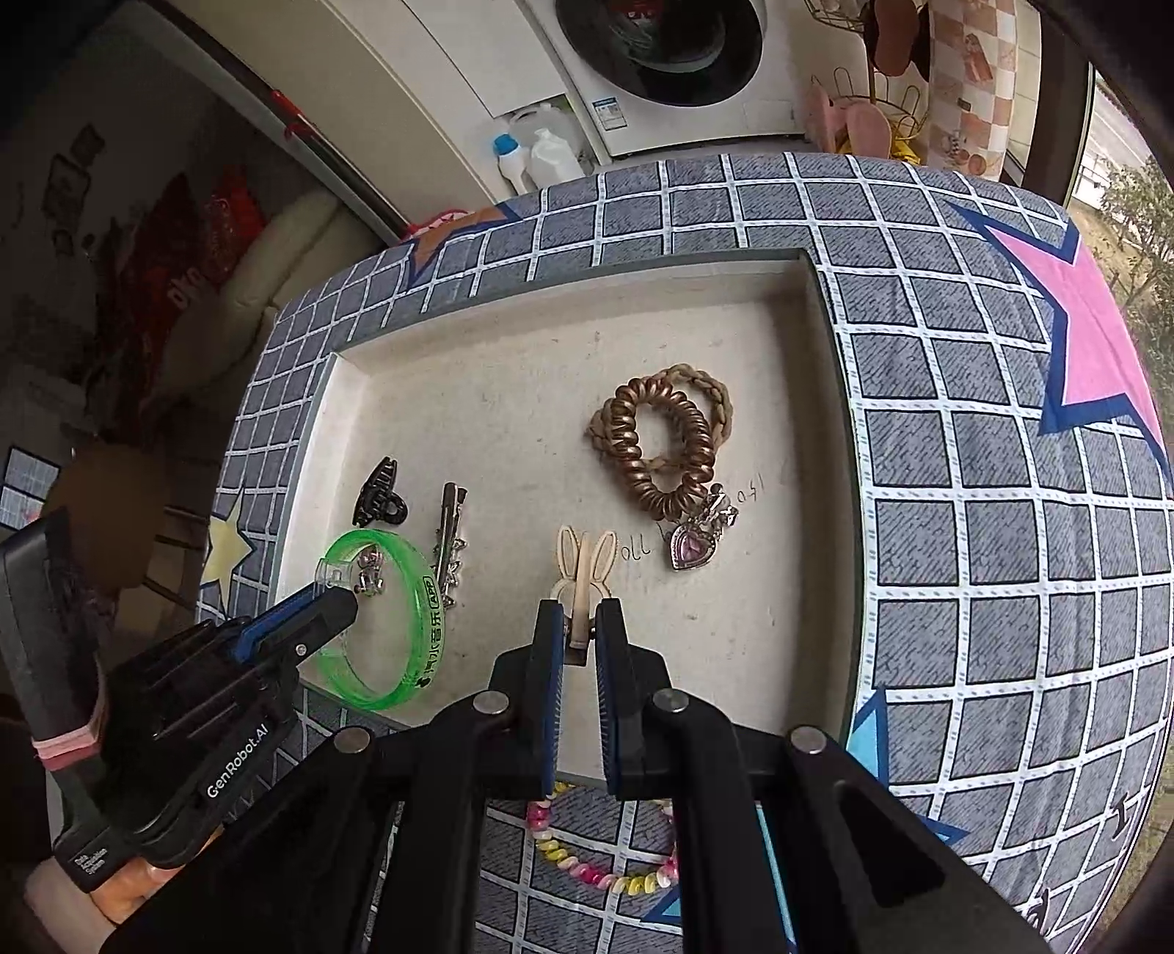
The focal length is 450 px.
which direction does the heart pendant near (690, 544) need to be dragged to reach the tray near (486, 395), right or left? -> left
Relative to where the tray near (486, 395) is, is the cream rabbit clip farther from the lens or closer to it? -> closer
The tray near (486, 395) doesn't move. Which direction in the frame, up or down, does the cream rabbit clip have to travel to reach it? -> up
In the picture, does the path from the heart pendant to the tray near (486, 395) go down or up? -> up
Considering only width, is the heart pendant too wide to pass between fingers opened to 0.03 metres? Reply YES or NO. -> NO
